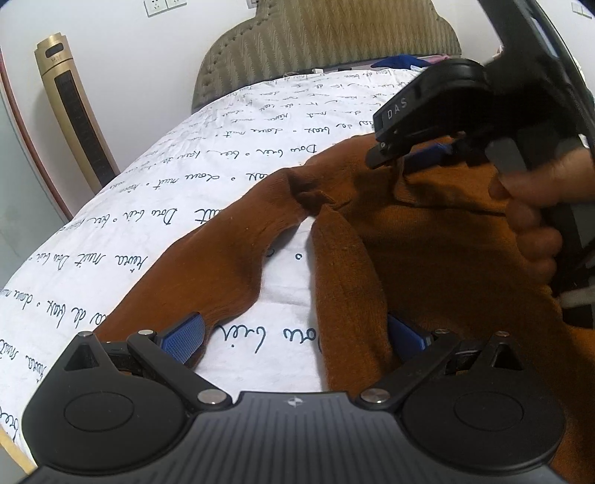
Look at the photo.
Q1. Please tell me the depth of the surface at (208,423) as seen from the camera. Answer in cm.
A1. About 5.0 centimeters.

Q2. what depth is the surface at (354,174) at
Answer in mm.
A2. About 251 millimeters.

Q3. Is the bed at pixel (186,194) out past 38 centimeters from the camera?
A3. Nope.

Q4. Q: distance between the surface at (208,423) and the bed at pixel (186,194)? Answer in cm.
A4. About 28.6 centimeters.

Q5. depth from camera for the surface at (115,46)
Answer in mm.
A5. About 713 millimeters.

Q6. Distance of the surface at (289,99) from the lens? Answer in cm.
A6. About 53.0 centimeters.

